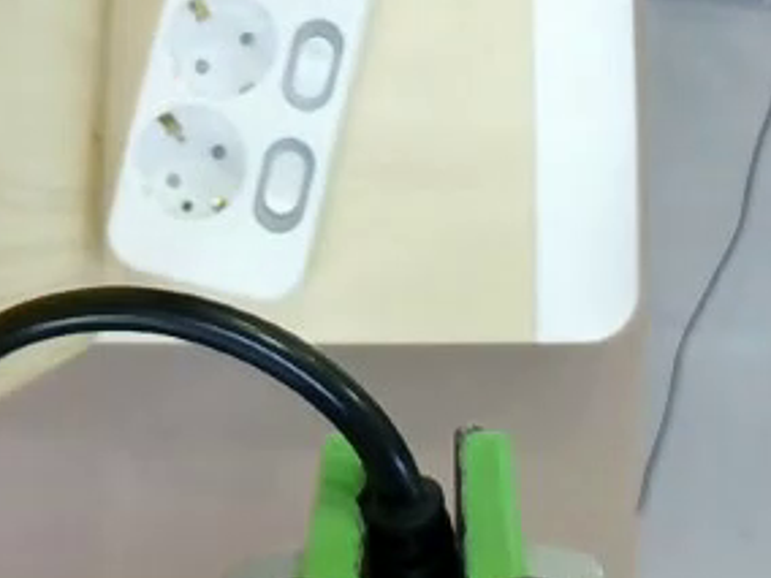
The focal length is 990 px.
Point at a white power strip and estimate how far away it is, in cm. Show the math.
Position in the image: (261, 36)
Opposite edges: (161, 17), (356, 65)
Apparent size = sqrt((356 - 161)^2 + (65 - 17)^2) = 201 px
True size: about 7.0 cm
Distance from the camera = focal length * true size / apparent size = 990 * 7.0 / 201 = 34.5 cm
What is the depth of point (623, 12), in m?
0.376
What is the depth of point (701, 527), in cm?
136.2
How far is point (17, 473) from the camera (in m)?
0.413
